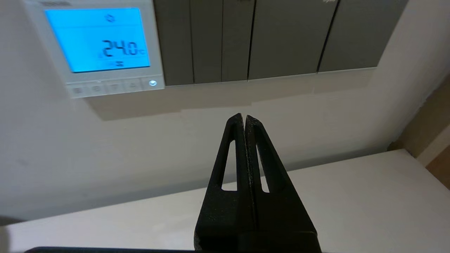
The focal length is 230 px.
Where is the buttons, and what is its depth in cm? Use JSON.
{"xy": [114, 86], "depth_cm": 21.2}
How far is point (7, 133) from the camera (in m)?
0.236
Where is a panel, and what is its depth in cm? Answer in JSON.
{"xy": [158, 46], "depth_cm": 19.9}
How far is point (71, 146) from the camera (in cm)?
26.8
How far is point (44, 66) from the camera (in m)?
0.203
